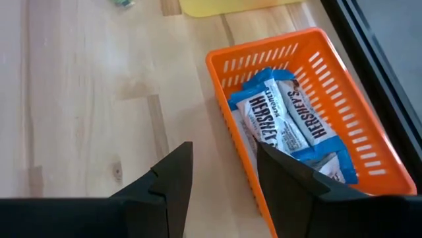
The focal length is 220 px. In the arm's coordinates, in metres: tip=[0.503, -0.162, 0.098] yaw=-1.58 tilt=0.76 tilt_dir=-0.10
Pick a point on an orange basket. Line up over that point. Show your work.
Orange basket: pixel (357, 132)
Where the gripper would land: (213, 178)
Error right in the picture ≈ 0.118 m
Error up in the picture ≈ 0.033 m
Picture right, in the arm's axes = (cos(yaw), sin(yaw)) = (cos(-1.58), sin(-1.58)) = (-0.009, -1.000)
Picture up, in the arm's axes = (-sin(yaw), cos(yaw)) = (1.000, -0.009)
Move = error right × picture right + error up × picture up = 0.118 × (-0.009, -1.000) + 0.033 × (1.000, -0.009) = (0.032, -0.118) m
Goal = tip + move = (0.503, -0.162) + (0.032, -0.118) = (0.535, -0.280) m
Distance to move = √(0.032² + (-0.118)²) = 0.122 m
Lined up to begin with (within 0.02 m)? 0.122 ≥ 0.02, so no
